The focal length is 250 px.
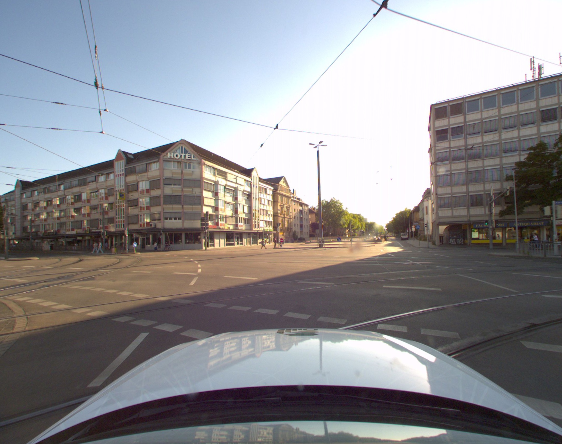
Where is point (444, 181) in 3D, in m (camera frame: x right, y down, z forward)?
(22.29, -5.38, 33.06)

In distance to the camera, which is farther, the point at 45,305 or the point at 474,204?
the point at 474,204

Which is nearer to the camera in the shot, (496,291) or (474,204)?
(496,291)

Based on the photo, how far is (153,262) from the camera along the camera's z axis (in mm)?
18195

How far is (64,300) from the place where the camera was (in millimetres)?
6752

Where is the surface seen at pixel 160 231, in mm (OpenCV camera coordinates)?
(-20653, 1660, 43956)

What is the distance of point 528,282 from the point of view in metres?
6.98

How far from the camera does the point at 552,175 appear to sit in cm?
2780

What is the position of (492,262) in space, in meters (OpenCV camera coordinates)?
(10.87, 2.08, 12.16)

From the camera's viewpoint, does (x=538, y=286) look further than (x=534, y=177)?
No

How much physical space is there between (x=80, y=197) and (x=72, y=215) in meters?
4.48

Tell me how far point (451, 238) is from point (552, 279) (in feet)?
106

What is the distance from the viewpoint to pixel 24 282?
1035 centimetres

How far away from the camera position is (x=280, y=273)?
10.3 m

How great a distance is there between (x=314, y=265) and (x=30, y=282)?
1204 cm

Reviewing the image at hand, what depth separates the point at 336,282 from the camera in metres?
8.04

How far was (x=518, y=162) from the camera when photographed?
2532cm

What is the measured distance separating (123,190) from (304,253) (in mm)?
42763

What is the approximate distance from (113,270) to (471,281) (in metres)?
16.8

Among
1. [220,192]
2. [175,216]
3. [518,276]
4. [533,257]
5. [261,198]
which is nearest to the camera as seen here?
[518,276]

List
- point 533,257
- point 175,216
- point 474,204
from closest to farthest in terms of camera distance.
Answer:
point 533,257 → point 474,204 → point 175,216

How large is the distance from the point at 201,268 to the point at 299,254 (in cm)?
1042

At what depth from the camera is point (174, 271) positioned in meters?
11.9
